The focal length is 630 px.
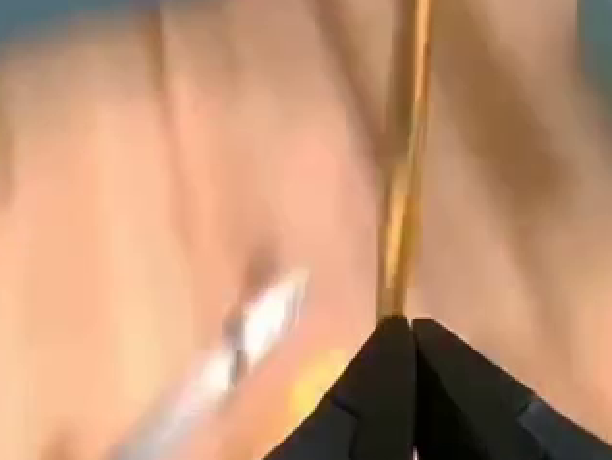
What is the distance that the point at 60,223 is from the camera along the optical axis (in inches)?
13.28

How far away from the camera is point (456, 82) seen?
32.5 cm

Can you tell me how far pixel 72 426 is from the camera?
0.284 meters

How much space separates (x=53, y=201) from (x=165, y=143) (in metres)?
0.066

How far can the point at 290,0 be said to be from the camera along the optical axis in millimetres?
378

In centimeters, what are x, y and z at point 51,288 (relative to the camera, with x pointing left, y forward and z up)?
(12.5, 32.0, -2.9)

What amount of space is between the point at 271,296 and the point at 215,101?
0.124 metres

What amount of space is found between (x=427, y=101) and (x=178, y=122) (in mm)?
137

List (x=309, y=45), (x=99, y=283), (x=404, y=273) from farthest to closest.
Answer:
1. (x=309, y=45)
2. (x=99, y=283)
3. (x=404, y=273)

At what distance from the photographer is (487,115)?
12.28 inches

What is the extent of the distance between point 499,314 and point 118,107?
0.240m

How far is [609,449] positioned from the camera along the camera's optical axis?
0.062 metres

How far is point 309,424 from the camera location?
0.068 metres

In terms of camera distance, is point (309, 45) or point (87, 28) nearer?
point (309, 45)

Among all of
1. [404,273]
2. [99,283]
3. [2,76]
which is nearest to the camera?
[404,273]

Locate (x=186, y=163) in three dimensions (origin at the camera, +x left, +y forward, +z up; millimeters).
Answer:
(63, 338, 35)

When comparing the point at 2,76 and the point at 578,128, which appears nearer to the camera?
the point at 578,128

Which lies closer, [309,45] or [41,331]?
[41,331]

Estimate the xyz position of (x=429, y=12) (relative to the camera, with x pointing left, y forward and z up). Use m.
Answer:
(-0.071, 0.351, 0.123)

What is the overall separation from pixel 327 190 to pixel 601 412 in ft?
0.520

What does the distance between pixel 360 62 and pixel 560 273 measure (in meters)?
0.159

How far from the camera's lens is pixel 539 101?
0.309m

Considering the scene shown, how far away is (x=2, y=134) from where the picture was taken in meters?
0.375
